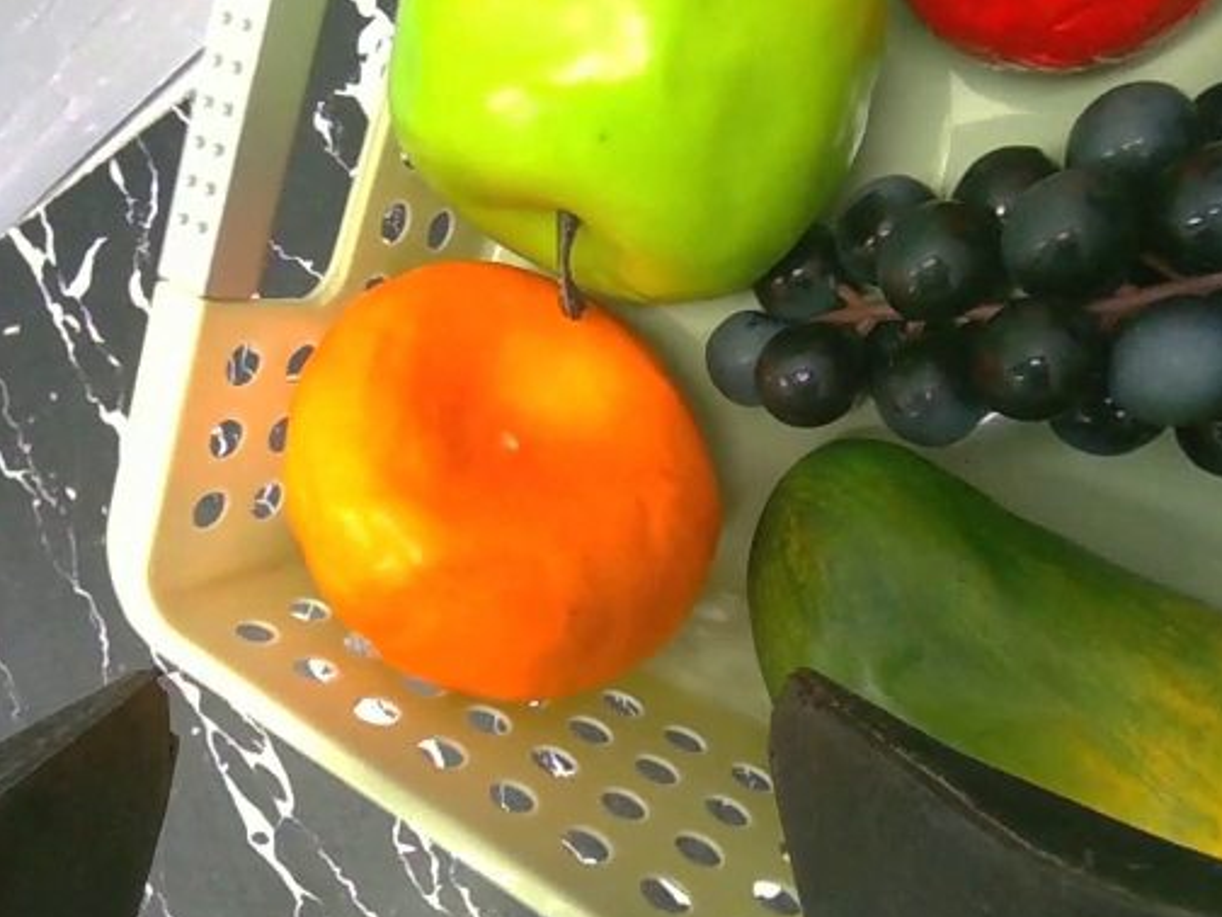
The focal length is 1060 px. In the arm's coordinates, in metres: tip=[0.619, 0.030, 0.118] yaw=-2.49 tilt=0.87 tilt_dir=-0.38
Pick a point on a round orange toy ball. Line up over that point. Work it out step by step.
Round orange toy ball: at (505, 498)
Where the gripper would land: (544, 650)
Gap right in the picture ≈ -0.008 m
Gap up in the picture ≈ 0.024 m
Picture right, in the arm's axes = (cos(yaw), sin(yaw)) = (cos(-2.49), sin(-2.49)) = (-0.795, -0.606)
Picture up, in the arm's axes = (-sin(yaw), cos(yaw)) = (0.606, -0.795)
Move = gap right * picture right + gap up * picture up = -0.008 * (-0.795, -0.606) + 0.024 * (0.606, -0.795) = (0.021, -0.014) m
Target = tip + move = (0.619, 0.030) + (0.021, -0.014) = (0.640, 0.016) m
Length of the move = sqrt(0.021^2 + (-0.014)^2) = 0.025 m
Lined up to begin with (within 0.02 m)? 0.025 >= 0.02, so no
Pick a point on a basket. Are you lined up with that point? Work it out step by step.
Basket: at (597, 796)
Where the gripper would land: (544, 650)
Gap right in the picture ≈ 0.003 m
Gap up in the picture ≈ -0.030 m
Picture right, in the arm's axes = (cos(yaw), sin(yaw)) = (cos(-2.49), sin(-2.49)) = (-0.795, -0.606)
Picture up, in the arm's axes = (-sin(yaw), cos(yaw)) = (0.606, -0.795)
Move = gap right * picture right + gap up * picture up = 0.003 * (-0.795, -0.606) + (-0.030) * (0.606, -0.795) = (-0.021, 0.022) m
Target = tip + move = (0.619, 0.030) + (-0.021, 0.022) = (0.598, 0.052) m
Length of the move = sqrt((-0.021)^2 + 0.022^2) = 0.030 m
Lined up (within 0.02 m)? 0.030 >= 0.02, so no
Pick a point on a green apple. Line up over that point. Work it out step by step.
Green apple: at (626, 93)
Where the gripper would land: (544, 650)
Gap right in the picture ≈ 0.015 m
Gap up in the picture ≈ 0.081 m
Picture right, in the arm's axes = (cos(yaw), sin(yaw)) = (cos(-2.49), sin(-2.49)) = (-0.795, -0.606)
Picture up, in the arm's axes = (-sin(yaw), cos(yaw)) = (0.606, -0.795)
Move = gap right * picture right + gap up * picture up = 0.015 * (-0.795, -0.606) + 0.081 * (0.606, -0.795) = (0.037, -0.073) m
Target = tip + move = (0.619, 0.030) + (0.037, -0.073) = (0.656, -0.043) m
Length of the move = sqrt(0.037^2 + (-0.073)^2) = 0.082 m
Lined up to begin with (within 0.02 m)? 0.082 >= 0.02, so no
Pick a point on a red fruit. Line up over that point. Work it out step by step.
Red fruit: at (1034, 13)
Where the gripper would land: (544, 650)
Gap right in the picture ≈ 0.063 m
Gap up in the picture ≈ 0.094 m
Picture right, in the arm's axes = (cos(yaw), sin(yaw)) = (cos(-2.49), sin(-2.49)) = (-0.795, -0.606)
Picture up, in the arm's axes = (-sin(yaw), cos(yaw)) = (0.606, -0.795)
Move = gap right * picture right + gap up * picture up = 0.063 * (-0.795, -0.606) + 0.094 * (0.606, -0.795) = (0.007, -0.113) m
Target = tip + move = (0.619, 0.030) + (0.007, -0.113) = (0.626, -0.083) m
Length of the move = sqrt(0.007^2 + (-0.113)^2) = 0.113 m
Lined up to begin with (within 0.02 m)? 0.113 >= 0.02, so no
